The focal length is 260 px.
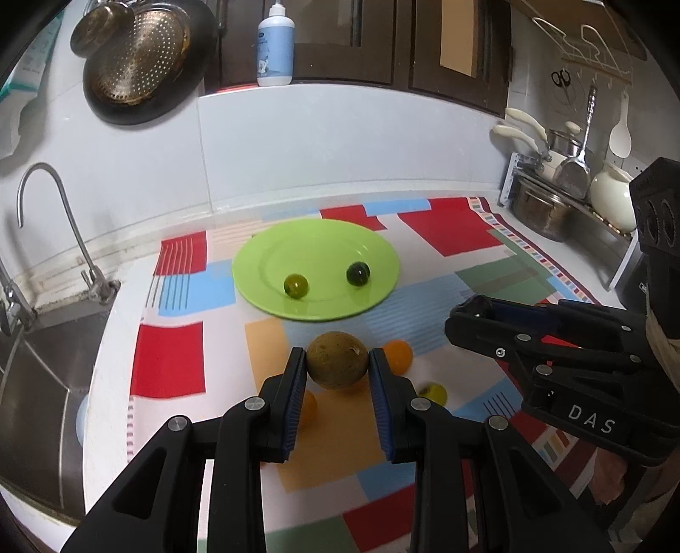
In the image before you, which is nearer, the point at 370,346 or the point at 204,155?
the point at 370,346

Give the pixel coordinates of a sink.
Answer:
(38,362)

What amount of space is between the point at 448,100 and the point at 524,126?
0.848ft

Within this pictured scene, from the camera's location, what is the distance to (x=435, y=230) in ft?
1.488

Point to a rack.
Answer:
(593,213)

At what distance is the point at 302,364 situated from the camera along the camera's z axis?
113 mm

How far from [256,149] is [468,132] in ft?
1.497

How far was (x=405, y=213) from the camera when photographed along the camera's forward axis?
49.0cm

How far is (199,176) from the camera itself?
0.355 metres

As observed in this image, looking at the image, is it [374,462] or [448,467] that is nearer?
[448,467]

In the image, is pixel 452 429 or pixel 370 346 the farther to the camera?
pixel 370 346

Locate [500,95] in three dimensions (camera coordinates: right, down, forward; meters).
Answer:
(0.456, -0.536, 0.468)

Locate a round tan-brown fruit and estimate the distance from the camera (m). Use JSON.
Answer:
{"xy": [338, 360], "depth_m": 0.109}

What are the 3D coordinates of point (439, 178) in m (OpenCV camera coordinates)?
(0.231, -0.248, 0.520)

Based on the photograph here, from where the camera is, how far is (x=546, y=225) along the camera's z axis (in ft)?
1.559

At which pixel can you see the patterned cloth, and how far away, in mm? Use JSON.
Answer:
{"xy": [170, 366], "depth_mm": 219}

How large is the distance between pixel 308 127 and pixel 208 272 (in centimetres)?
28.0

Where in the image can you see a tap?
(72, 215)

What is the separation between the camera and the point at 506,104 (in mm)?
489

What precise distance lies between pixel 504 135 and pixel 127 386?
0.813 m

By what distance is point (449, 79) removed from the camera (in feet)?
1.372

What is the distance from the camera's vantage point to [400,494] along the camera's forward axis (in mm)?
147
